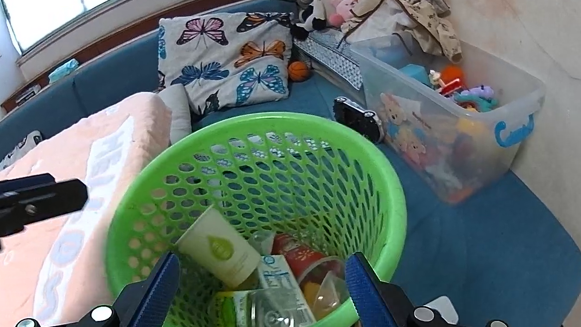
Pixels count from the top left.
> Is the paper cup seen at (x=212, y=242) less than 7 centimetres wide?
Yes.
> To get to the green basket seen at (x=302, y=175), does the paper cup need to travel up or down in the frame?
Up.
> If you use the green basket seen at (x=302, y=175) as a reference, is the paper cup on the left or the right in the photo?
Left.
